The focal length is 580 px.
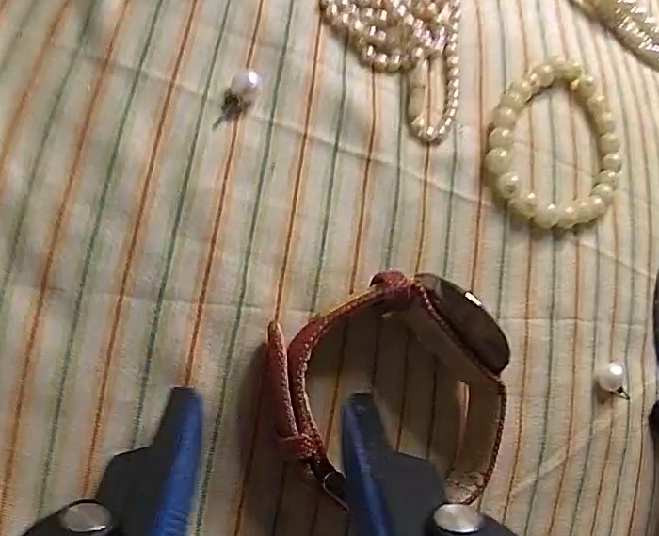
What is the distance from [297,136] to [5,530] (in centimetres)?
12.4

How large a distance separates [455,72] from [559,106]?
0.043 metres

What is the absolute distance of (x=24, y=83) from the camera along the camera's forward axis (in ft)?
0.424

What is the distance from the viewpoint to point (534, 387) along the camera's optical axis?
161 mm

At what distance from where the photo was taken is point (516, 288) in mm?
166

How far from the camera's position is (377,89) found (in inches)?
6.46

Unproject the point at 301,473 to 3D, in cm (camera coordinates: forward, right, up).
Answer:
(13.6, -0.6, -5.0)

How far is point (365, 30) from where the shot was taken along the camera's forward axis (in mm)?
166

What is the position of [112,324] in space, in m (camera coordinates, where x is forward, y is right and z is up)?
(0.127, -0.050, -0.013)

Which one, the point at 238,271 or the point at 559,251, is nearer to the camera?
the point at 238,271

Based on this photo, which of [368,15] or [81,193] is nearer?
[81,193]

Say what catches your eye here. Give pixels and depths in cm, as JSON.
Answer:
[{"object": "watch", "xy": [462, 327], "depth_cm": 13.4}]

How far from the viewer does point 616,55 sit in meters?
0.209

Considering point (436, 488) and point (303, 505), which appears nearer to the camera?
point (436, 488)

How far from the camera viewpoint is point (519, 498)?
0.153m

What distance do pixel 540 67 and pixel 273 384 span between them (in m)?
0.139

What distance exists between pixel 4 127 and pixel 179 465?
9.5 centimetres

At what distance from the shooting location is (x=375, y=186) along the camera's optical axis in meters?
0.157
